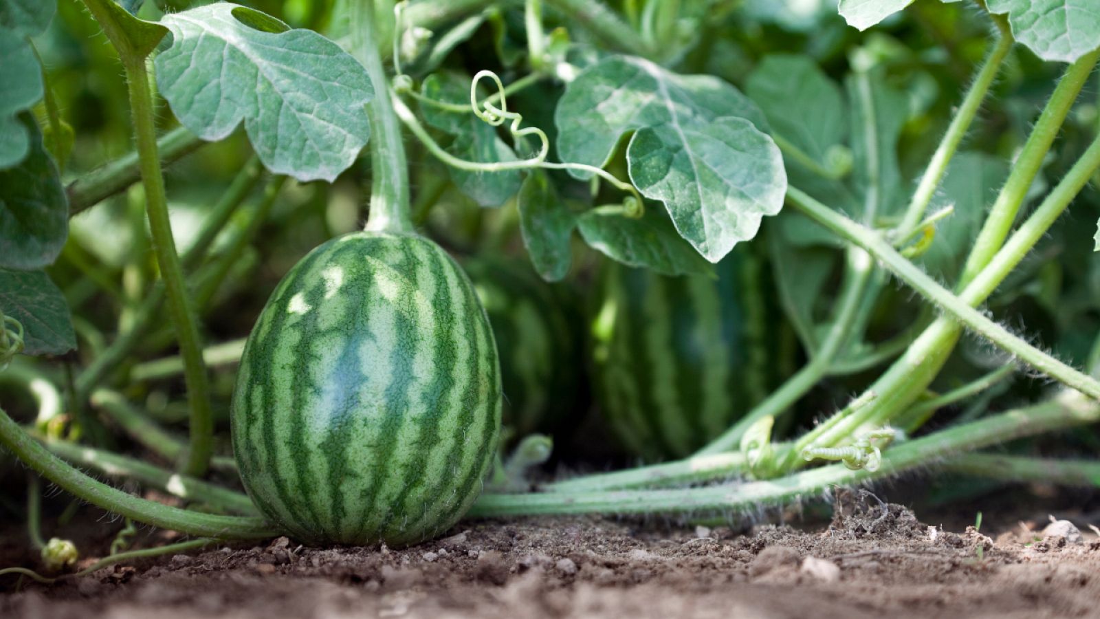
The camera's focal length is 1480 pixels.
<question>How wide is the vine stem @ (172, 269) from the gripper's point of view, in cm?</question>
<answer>1.1 cm</answer>
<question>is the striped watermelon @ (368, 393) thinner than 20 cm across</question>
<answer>yes</answer>
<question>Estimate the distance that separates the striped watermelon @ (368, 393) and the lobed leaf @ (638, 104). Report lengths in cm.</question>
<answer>25.5 cm</answer>
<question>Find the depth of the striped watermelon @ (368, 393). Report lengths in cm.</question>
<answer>70.7 cm</answer>
